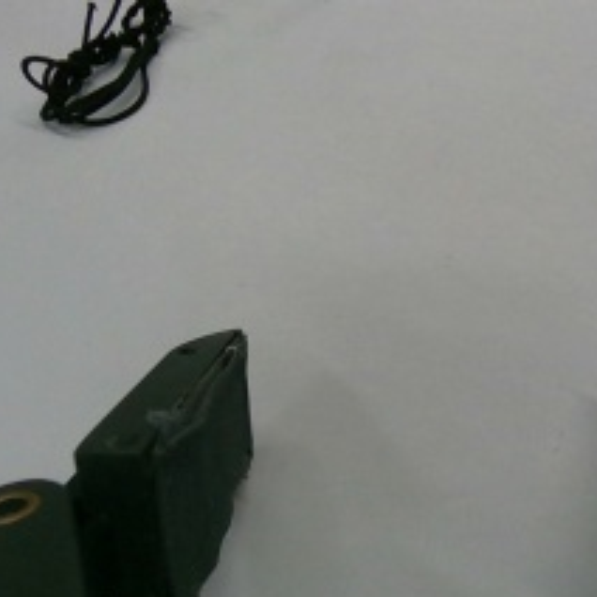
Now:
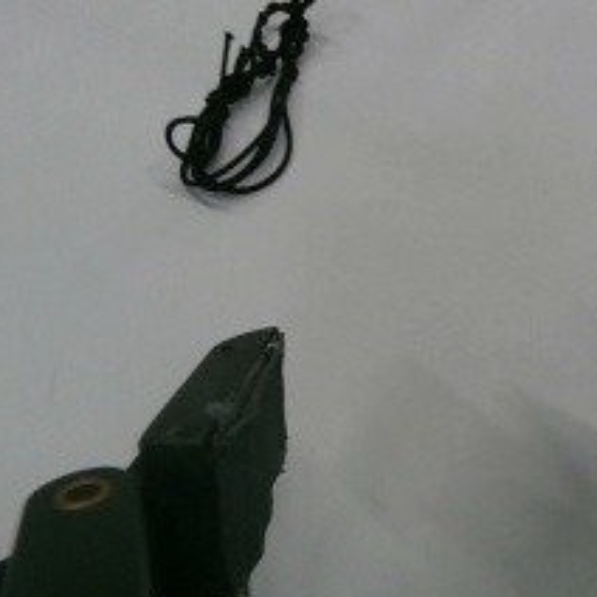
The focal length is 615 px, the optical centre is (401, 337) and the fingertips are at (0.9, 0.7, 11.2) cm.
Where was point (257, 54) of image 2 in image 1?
[123, 32]
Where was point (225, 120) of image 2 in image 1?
[88, 77]
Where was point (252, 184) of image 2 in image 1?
[108, 118]
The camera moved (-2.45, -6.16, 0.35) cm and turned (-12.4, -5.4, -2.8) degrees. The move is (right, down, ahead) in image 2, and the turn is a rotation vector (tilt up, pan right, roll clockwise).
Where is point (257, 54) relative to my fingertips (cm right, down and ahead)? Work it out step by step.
Match in image 1: (123, 32)
Lens distortion: small
Corrected for the turn = (123, 32) rotated by (12.4, 5.4, 2.8) degrees = (175, -154)
Parallax in y = -154 - 54 = -208 px
Pixels from centre = -154 - 337 = -491 px
Depth = (focal length · move down - pixels from centre · move ahead) / parallax = (615 · (-6.16) - (-491) · 0.35) / (-208) = (-3788.4 - (-171.85)) / (-208) = -3616.55 / (-208) = 17.4 cm
Right of the camera = (x - centre x) · depth / focal length = (257 - 401) · 17.4 / 615 = -4.1 cm
Down from the camera = (y - centre y) · depth / focal length = (54 - 337) · 17.4 / 615 = -8.0 cm
From the fingertips = (right, down, depth) - fingertips = (-4.1, -8.0, 17.4) - (0.9, 0.7, 11.2) = (-5.0, -8.7, 6.2) cm
Between the fingers? no
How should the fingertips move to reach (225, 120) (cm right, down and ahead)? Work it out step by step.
Match in image 1: (88, 77)
Lens distortion: small
Corrected for the turn = (88, 77) rotated by (12.4, 5.4, 2.8) degrees = (141, -98)
Parallax in y = -98 - 120 = -218 px
Pixels from centre = -98 - 337 = -435 px
Depth = (focal length · move down - pixels from centre · move ahead) / parallax = (615 · (-6.16) - (-435) · 0.35) / (-218) = (-3788.4 - (-152.25)) / (-218) = -3636.15 / (-218) = 16.7 cm
Right of the camera = (x - centre x) · depth / focal length = (225 - 401) · 16.7 / 615 = -4.8 cm
Down from the camera = (y - centre y) · depth / focal length = (120 - 337) · 16.7 / 615 = -5.9 cm
From the fingertips = (right, down, depth) - fingertips = (-4.8, -5.9, 16.7) - (0.9, 0.7, 11.2) = (-5.7, -6.6, 5.5) cm
Between the fingers? no
